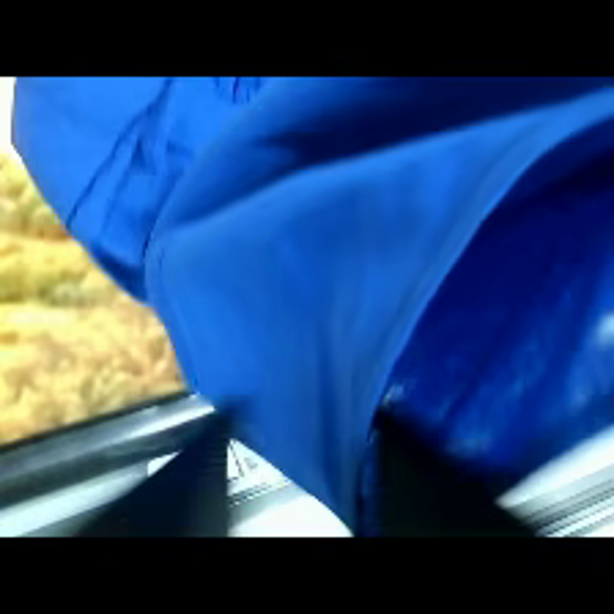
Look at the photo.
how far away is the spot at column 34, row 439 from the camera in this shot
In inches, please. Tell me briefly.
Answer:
The z-distance from the camera to the spot at column 34, row 439 is 11.3 inches.
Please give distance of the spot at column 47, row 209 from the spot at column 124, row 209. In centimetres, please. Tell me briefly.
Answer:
Straight-line distance, the spot at column 47, row 209 to the spot at column 124, row 209: 3.0 centimetres.
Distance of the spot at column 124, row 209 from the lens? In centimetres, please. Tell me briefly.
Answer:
The camera is separated from the spot at column 124, row 209 by 26.2 centimetres.
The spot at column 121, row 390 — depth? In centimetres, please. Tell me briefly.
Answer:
Along the camera's viewing axis, the spot at column 121, row 390 is 29.7 centimetres out.
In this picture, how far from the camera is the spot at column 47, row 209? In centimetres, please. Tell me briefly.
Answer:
The spot at column 47, row 209 appears at a camera distance of 26.1 centimetres.
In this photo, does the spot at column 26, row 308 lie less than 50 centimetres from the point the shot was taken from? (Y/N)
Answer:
Y
